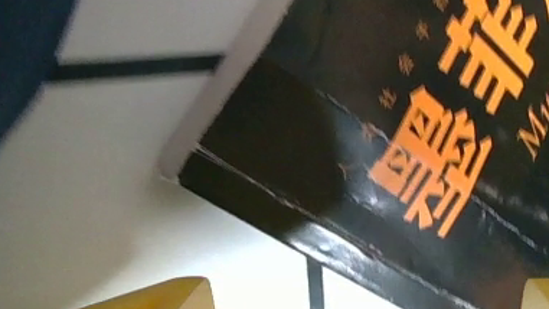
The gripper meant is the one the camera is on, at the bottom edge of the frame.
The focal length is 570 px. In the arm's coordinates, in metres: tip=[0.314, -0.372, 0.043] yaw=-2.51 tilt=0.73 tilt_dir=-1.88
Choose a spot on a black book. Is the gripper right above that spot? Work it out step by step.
Black book: at (507, 75)
Going straight down, the gripper lands at: (278, 254)
Gap right in the picture ≈ 0.052 m
Gap up in the picture ≈ 0.037 m
Picture right, in the arm's axes = (cos(yaw), sin(yaw)) = (cos(-2.51), sin(-2.51)) = (-0.807, -0.590)
Picture up, in the arm's axes = (-sin(yaw), cos(yaw)) = (0.590, -0.807)
Move = gap right · picture right + gap up · picture up = 0.052 · (-0.807, -0.590) + 0.037 · (0.590, -0.807) = (-0.020, -0.061) m
Goal = tip + move = (0.314, -0.372) + (-0.020, -0.061) = (0.294, -0.433) m
Distance to move = √((-0.020)² + (-0.061)²) = 0.064 m
Lined up (within 0.02 m)? 0.064 ≥ 0.02, so no
